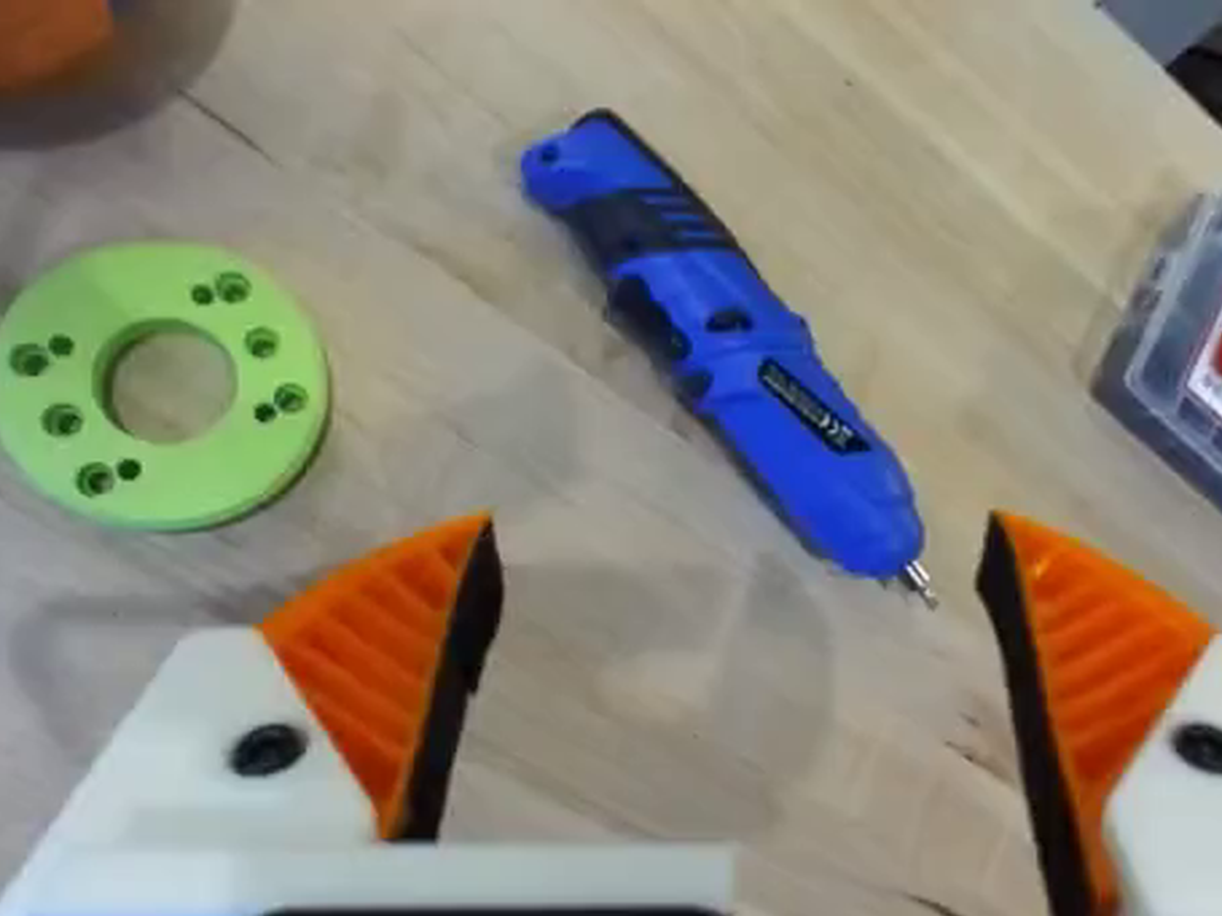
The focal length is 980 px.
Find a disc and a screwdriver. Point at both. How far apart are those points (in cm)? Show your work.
Disc: at (159, 382), depth ≈ 30.7 cm
Screwdriver: at (729, 334), depth ≈ 35.0 cm
Gap across the image ≈ 17.9 cm
Depth gap = 35.0 - 30.7 = 4.3 cm
Straight-line distance = √(gap across the image² + depth gap²) = √(17.9² + 4.3²) = 18.4 cm
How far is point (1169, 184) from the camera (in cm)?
50.1
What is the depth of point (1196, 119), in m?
0.514
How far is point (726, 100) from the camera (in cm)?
40.5
